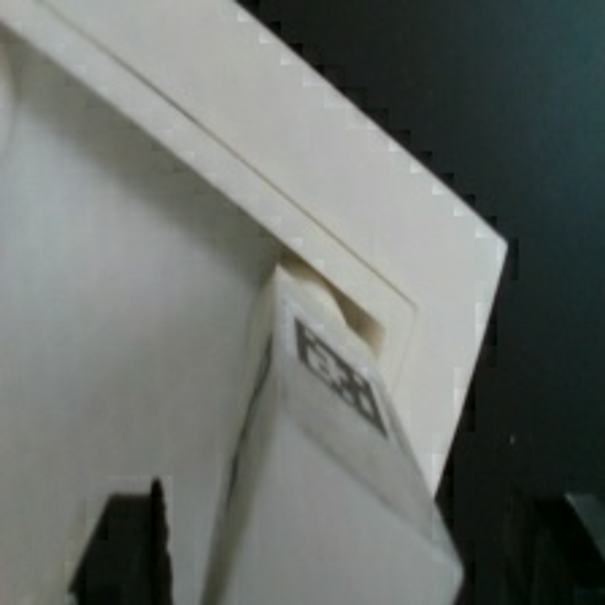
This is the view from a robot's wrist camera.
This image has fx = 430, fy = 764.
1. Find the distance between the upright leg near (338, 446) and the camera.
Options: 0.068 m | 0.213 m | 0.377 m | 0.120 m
0.068 m
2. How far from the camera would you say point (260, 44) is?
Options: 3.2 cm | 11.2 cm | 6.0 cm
11.2 cm
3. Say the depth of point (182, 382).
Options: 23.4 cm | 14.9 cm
14.9 cm
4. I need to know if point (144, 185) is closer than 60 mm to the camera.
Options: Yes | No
No
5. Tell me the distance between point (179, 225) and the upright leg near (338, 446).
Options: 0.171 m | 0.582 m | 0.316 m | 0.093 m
0.093 m
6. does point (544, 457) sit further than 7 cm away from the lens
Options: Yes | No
Yes
